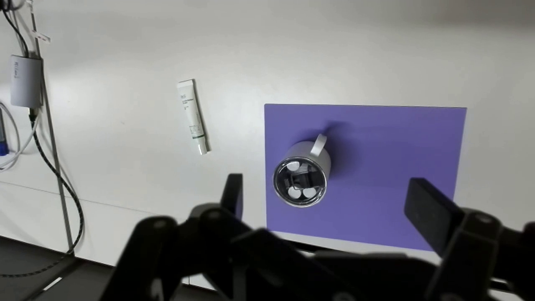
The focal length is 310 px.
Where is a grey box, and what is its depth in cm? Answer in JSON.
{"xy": [26, 81], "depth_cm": 65.1}
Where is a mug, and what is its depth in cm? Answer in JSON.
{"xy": [321, 156], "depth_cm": 49.8}
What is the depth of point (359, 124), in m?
0.524
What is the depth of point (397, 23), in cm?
46.6
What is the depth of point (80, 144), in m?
0.695
